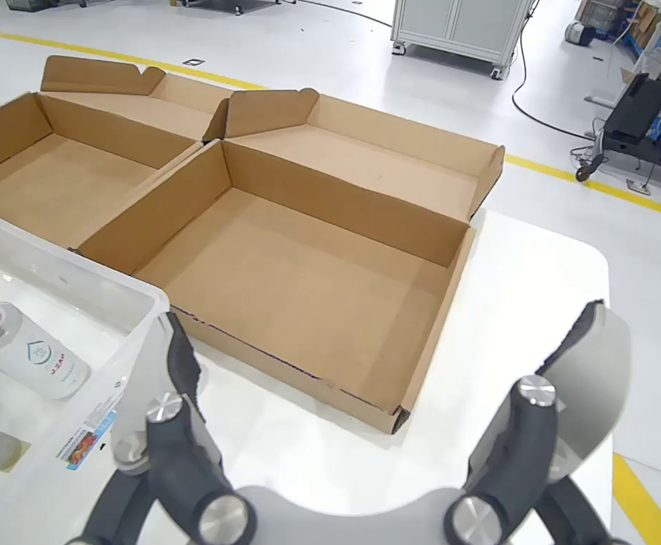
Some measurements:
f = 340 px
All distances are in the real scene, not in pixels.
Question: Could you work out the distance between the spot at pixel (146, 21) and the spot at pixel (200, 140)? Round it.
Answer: About 3.34m, straight-line.

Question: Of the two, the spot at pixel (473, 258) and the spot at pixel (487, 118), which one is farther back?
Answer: The spot at pixel (487, 118), I'd say.

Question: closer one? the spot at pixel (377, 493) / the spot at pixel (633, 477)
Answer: The spot at pixel (377, 493) is closer to the camera.

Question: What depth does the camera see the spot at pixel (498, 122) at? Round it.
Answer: The spot at pixel (498, 122) sits about 1.83m away.

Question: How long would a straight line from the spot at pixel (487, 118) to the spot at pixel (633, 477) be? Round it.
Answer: Somewhere around 1.81m.

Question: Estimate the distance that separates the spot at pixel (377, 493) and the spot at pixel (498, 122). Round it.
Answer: It's about 2.10m.

